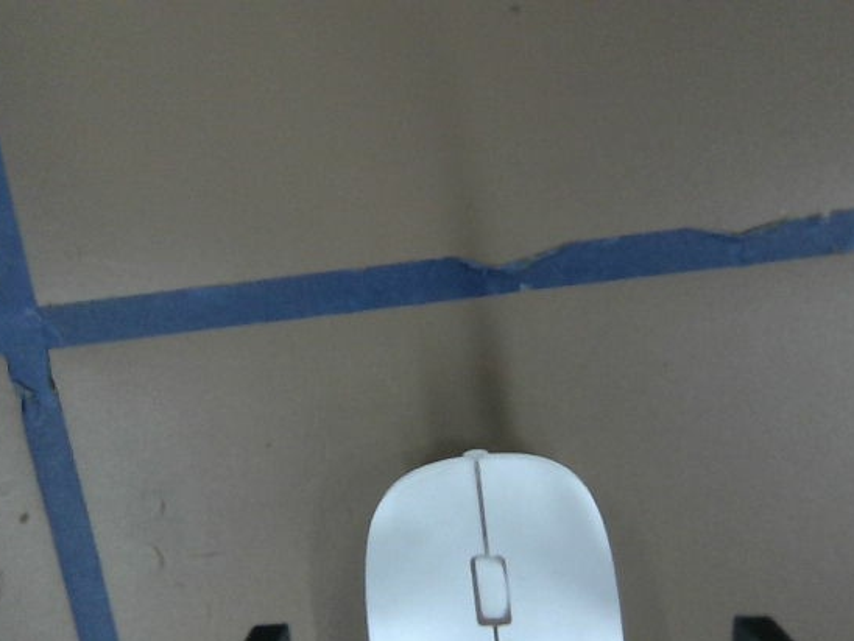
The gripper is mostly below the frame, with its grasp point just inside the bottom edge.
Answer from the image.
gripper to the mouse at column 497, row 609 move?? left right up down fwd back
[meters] 0.002 m to the left; 0.006 m up; 0.001 m forward
